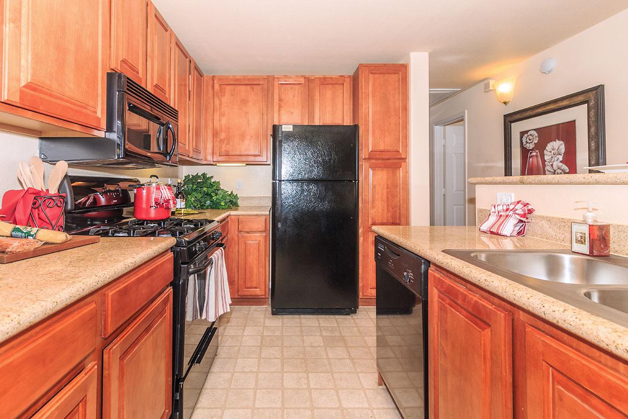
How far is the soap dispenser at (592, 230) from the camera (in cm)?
105.9
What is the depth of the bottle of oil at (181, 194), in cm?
260.7
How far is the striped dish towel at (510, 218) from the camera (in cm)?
148.0
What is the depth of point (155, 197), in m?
1.752
